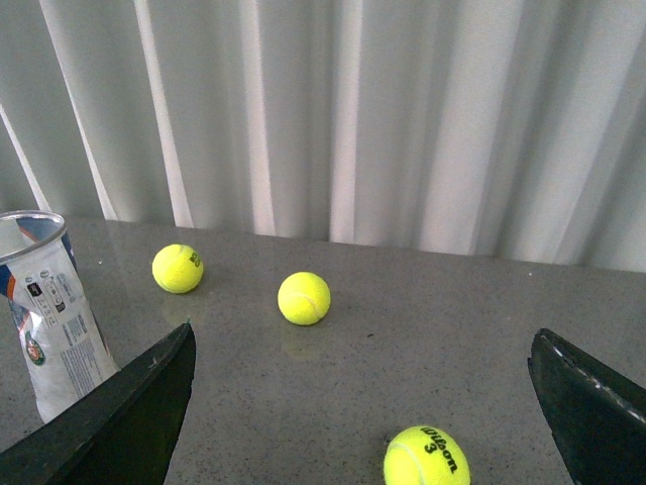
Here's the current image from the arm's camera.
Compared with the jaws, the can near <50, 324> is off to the left.
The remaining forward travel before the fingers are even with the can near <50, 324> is 159 mm.
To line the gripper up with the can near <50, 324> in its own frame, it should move 218 mm left and 135 mm down.
